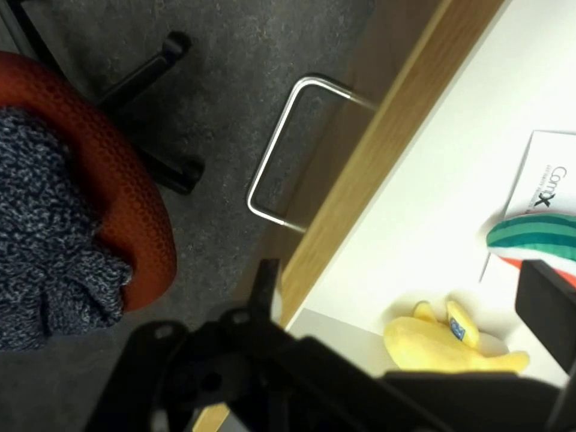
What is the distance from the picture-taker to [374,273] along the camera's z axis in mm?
386

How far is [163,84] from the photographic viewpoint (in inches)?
42.29

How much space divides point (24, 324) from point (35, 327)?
18 mm

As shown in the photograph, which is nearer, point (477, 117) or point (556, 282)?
point (556, 282)

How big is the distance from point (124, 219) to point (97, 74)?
537 mm

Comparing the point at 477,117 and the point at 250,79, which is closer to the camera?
the point at 477,117

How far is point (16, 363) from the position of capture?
1.70 meters

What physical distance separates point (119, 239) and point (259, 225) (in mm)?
578

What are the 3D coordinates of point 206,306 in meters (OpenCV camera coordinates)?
(-0.284, 0.318, 1.556)

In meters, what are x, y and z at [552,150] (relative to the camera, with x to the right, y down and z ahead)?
(0.182, -0.045, 0.294)

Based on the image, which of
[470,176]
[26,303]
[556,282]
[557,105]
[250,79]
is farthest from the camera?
[250,79]

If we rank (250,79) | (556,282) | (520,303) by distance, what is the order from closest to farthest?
1. (556,282)
2. (520,303)
3. (250,79)

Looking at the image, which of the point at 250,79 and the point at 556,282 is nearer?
the point at 556,282

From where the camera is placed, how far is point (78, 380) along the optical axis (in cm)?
171.1

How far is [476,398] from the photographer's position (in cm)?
8.7

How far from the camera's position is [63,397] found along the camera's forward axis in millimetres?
1808

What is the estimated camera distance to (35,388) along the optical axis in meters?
1.79

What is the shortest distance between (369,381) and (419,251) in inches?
11.56

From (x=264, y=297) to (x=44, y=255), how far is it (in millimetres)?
681

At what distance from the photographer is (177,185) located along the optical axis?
45.88 inches

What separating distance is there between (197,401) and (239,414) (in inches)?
0.45

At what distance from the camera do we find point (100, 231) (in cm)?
73.0

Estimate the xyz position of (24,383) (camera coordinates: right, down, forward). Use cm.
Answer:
(-102.8, 65.7, 178.1)
